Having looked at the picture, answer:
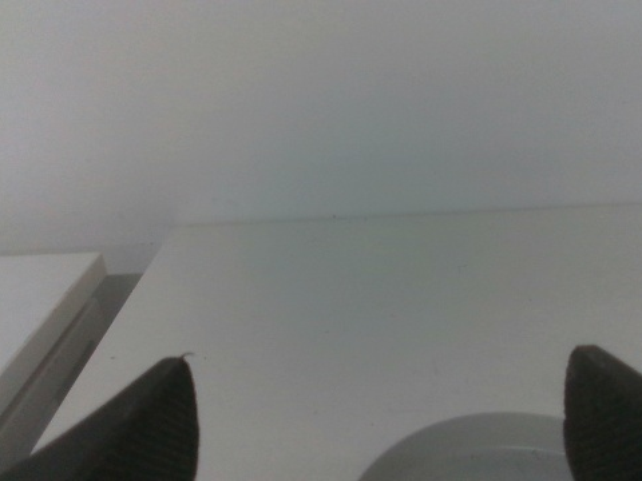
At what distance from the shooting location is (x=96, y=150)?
0.63m

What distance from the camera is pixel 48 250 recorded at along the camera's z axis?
68.1 cm

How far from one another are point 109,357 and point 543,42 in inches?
18.01

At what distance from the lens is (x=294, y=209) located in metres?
0.64

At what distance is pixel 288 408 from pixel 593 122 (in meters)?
0.41

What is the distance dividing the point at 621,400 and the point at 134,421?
75mm

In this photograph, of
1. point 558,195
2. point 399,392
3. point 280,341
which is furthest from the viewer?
point 558,195

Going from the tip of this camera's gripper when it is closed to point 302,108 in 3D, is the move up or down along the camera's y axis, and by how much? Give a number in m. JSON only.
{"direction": "up", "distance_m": 0.159}

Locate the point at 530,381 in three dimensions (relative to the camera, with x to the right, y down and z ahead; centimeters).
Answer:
(13.5, 9.1, 38.6)

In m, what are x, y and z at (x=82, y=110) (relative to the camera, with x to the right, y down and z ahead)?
(-0.232, -0.127, 0.610)

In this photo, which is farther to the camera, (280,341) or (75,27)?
(75,27)

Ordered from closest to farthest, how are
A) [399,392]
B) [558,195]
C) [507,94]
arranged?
[399,392] < [507,94] < [558,195]

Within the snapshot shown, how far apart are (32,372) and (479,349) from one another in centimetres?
34.5

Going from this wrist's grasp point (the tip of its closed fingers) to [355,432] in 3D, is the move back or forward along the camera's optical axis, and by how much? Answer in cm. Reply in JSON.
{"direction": "forward", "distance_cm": 24.3}

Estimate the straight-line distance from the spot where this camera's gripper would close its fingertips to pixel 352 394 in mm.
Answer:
281

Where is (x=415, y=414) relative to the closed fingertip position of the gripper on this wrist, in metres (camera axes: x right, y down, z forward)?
(0.046, 0.076, 0.250)

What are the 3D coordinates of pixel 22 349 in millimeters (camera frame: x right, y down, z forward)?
(-227, 83, 481)

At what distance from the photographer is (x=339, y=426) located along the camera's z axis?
367 mm

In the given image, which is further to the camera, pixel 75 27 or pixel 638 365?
pixel 75 27

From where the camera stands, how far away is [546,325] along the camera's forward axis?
0.44 meters

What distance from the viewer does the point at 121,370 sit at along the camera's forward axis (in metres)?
0.44

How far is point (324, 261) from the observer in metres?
0.56

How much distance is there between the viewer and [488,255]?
0.54m

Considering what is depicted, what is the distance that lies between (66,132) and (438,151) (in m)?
0.37

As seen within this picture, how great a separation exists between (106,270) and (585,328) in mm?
493

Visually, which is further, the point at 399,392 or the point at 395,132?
the point at 395,132

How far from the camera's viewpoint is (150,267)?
1.903ft
